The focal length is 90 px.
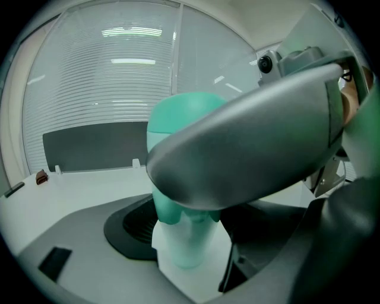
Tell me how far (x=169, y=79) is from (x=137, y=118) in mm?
315

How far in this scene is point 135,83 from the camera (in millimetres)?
390

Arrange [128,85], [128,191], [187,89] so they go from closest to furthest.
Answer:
[128,191], [128,85], [187,89]

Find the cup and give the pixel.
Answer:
(186, 247)

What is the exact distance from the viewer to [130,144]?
0.42m

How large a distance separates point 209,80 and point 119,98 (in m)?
0.62

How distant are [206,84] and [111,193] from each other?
83.5 centimetres

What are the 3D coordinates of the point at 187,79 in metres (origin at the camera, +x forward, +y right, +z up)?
(0.510, -0.014, 0.473)

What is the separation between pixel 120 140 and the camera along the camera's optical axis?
39.6 cm

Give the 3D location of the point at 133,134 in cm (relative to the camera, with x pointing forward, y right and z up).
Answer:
(42.0, -28.8, 8.6)

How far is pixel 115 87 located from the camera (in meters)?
0.35

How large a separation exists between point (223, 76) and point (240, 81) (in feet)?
0.71

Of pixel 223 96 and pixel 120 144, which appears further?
pixel 223 96

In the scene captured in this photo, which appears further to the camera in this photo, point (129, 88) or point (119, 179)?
point (129, 88)

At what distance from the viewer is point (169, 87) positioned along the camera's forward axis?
47.9cm

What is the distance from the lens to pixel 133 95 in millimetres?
404

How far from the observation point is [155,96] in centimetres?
45.9

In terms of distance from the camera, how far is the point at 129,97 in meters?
0.40
